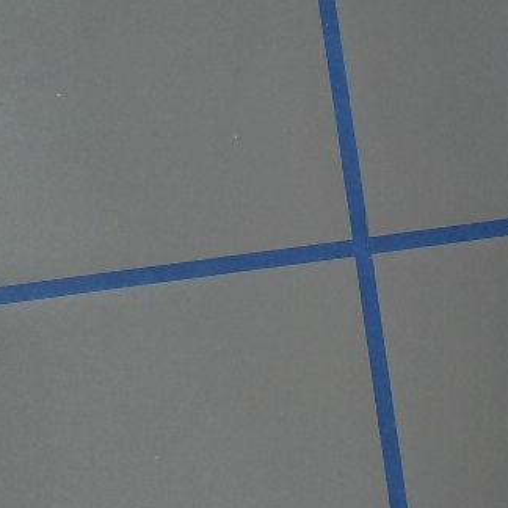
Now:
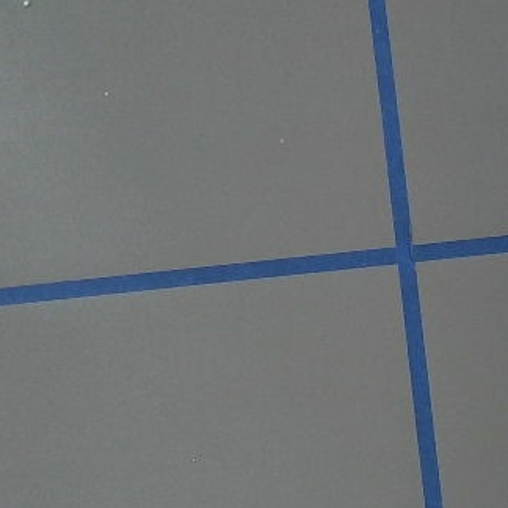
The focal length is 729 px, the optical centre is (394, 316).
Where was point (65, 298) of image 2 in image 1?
[24, 301]
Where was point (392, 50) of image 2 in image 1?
[344, 42]
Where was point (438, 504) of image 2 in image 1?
[401, 494]
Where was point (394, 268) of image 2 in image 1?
[351, 261]
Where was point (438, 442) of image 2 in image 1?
[400, 433]
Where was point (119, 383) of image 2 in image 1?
[81, 383]
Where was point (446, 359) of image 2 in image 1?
[405, 350]
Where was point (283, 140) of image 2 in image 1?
[236, 136]
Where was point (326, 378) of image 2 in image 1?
[287, 373]
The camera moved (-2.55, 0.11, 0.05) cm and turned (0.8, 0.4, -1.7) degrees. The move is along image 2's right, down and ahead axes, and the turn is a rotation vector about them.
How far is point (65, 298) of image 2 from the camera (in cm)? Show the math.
Match in image 1: (24, 301)
Lens distortion: small
Without the rotation = (24, 301) rotated by (-0.8, -0.4, 1.7) degrees = (18, 300)
Parallax in x = 18 - 65 = -47 px
Pixels from centre = 18 - 394 = -376 px
Depth = (focal length · move right - pixels from centre · move ahead) / parallax = (729 · (-2.55) - (-376) · 0.05) / (-47) = (-1858.95 - (-18.8)) / (-47) = -1840.15 / (-47) = 39.2 cm
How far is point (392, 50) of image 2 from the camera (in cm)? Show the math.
Match in image 1: (344, 42)
Lens distortion: small
Without the rotation = (344, 42) rotated by (-0.8, -0.4, 1.7) degrees = (347, 52)
Parallax in x = 347 - 392 = -45 px
Pixels from centre = 347 - 394 = -47 px
Depth = (focal length · move right - pixels from centre · move ahead) / parallax = (729 · (-2.55) - (-47) · 0.05) / (-45) = (-1858.95 - (-2.35)) / (-45) = -1856.6 / (-45) = 41.3 cm
